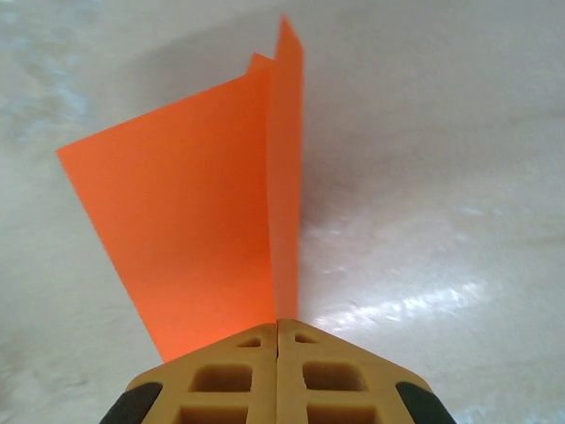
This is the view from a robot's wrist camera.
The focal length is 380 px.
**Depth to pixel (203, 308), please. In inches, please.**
~4.6 inches

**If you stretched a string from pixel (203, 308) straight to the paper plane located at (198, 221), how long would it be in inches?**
~1.1 inches

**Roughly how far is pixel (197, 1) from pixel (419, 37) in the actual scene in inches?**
~3.2 inches

